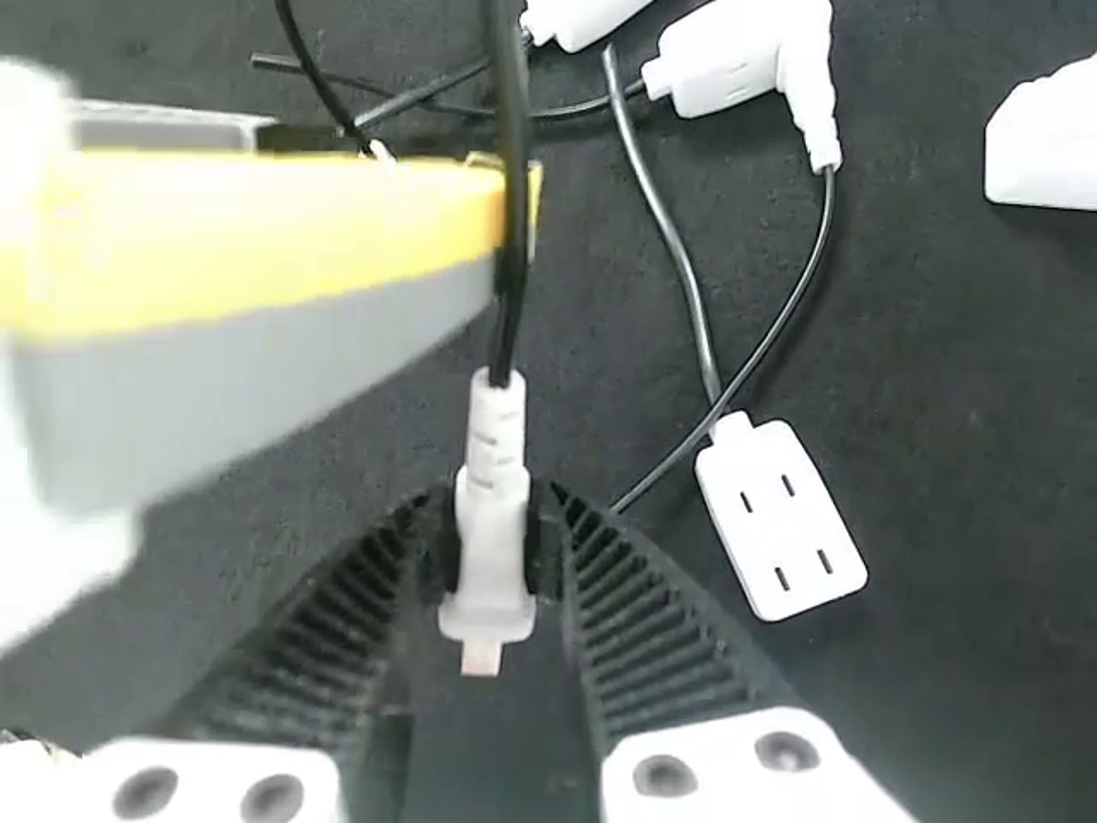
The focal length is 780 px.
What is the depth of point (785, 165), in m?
0.253
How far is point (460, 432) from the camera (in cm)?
24.7
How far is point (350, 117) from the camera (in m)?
0.277
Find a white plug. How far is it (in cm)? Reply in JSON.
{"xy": [785, 539], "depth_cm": 20.6}
